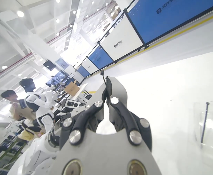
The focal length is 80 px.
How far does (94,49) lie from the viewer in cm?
330.5

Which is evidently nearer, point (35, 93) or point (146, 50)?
point (35, 93)

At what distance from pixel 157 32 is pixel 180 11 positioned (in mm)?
488

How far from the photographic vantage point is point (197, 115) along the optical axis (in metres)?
0.20

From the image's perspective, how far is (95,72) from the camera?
4.62 m

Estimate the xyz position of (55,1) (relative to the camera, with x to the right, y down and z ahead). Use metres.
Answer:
(-2.772, -4.670, 4.042)

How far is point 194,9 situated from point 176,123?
2423 millimetres

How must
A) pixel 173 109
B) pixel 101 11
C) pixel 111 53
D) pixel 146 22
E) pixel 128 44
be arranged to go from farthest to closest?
pixel 101 11 → pixel 111 53 → pixel 128 44 → pixel 146 22 → pixel 173 109

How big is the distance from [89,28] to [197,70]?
7.33 metres

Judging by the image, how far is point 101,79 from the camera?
309.2cm

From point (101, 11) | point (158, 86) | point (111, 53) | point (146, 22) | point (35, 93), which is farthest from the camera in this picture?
point (101, 11)

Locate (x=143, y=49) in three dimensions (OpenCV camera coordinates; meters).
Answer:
(1.115, -1.142, 2.261)

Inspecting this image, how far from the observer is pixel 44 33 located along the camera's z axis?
493.7cm

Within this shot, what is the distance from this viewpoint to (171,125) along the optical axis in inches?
9.13

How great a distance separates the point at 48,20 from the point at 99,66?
4279 millimetres

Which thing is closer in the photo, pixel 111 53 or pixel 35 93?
pixel 35 93

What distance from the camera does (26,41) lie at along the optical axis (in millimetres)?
3827

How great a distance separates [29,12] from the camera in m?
3.75

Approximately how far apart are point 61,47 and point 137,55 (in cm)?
602.2

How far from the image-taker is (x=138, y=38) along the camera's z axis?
2.15 m

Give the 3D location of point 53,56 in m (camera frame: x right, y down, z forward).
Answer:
(-3.011, -1.770, 4.417)

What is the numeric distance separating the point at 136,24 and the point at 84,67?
3610mm

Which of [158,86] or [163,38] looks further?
[163,38]
